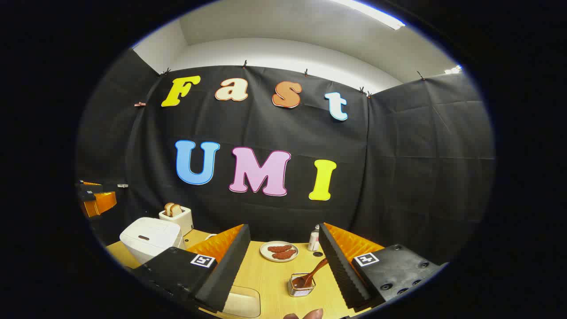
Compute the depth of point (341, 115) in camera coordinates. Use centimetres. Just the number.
105
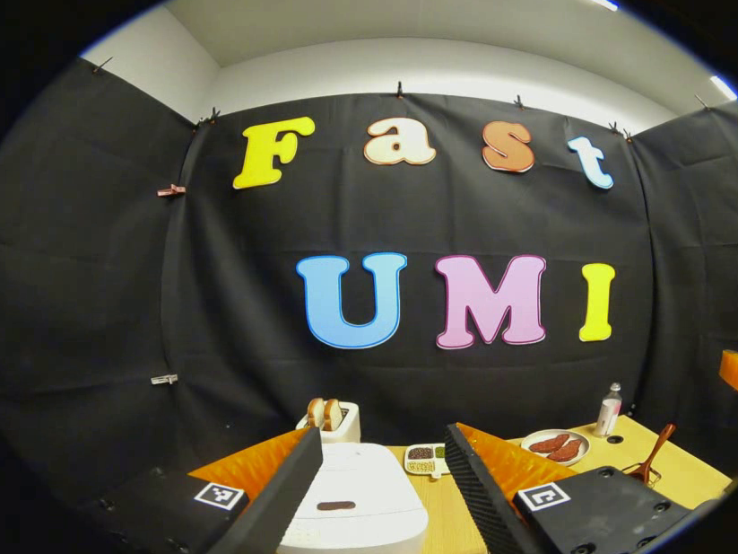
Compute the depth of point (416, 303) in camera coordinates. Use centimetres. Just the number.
82
